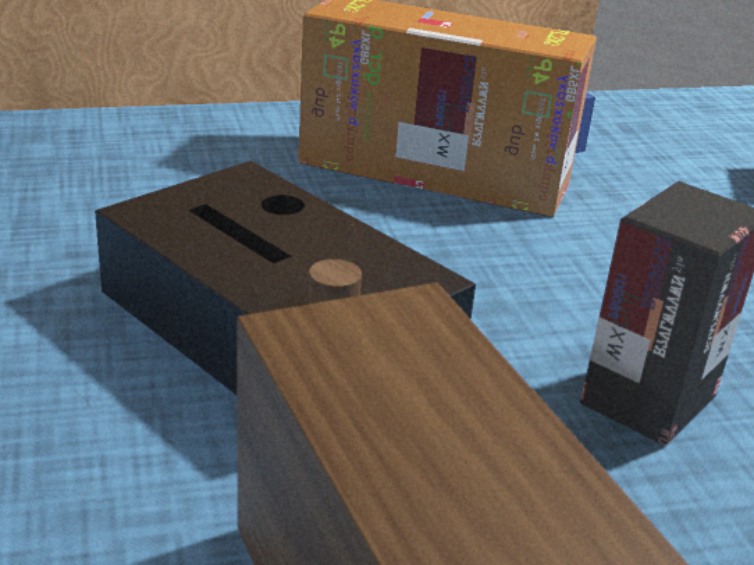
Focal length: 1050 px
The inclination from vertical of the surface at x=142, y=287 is 0°.
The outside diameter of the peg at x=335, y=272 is 14 mm.
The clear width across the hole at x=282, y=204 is 14 mm.
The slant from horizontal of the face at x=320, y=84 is 90°.
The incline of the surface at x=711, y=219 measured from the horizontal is 0°.
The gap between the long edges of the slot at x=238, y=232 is 7 mm.
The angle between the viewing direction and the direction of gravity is 59°.
